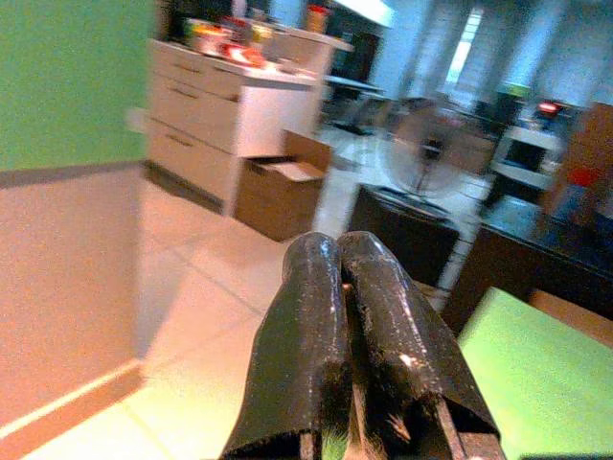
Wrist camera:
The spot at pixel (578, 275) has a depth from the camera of 35.5 in.
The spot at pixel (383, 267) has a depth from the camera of 2.9 in.
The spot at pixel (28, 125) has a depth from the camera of 21.9 in.
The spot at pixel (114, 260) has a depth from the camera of 30.9 in.
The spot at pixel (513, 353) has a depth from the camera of 21.6 in.
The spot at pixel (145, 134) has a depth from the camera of 28.4 in.
